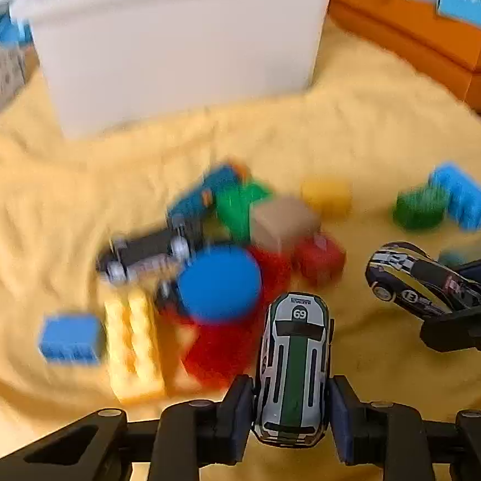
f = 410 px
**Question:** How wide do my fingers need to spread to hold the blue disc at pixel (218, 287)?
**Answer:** 4.0 centimeters

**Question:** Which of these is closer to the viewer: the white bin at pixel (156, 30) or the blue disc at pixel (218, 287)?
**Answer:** the blue disc

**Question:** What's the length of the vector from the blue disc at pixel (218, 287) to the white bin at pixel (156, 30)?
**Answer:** 22.0 centimeters

